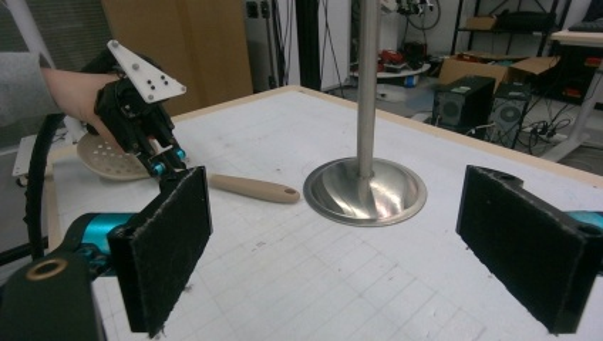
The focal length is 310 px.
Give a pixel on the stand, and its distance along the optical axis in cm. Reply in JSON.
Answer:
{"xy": [366, 191], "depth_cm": 36.1}

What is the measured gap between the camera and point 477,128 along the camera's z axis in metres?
1.662

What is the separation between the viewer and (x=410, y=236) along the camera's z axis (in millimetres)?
305

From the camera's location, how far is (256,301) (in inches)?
9.91

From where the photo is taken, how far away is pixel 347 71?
2.561m

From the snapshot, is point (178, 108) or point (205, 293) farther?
point (178, 108)

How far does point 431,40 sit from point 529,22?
3.063 feet

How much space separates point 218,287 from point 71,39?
97.78 inches

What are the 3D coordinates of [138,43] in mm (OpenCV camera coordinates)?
(-903, -705, 1706)

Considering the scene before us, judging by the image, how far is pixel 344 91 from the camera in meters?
2.525

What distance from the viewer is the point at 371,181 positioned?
37.5 centimetres

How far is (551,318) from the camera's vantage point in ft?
0.218

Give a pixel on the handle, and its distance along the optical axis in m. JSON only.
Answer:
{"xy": [256, 189], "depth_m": 0.370}

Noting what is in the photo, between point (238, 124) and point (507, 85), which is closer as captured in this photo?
point (238, 124)

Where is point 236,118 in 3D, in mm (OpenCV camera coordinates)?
(-131, -104, 627)

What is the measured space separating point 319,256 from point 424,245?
10.1 cm

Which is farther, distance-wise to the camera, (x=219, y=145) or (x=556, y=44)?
(x=556, y=44)

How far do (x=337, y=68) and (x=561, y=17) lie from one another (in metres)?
1.795

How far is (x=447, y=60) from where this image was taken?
101.33 inches
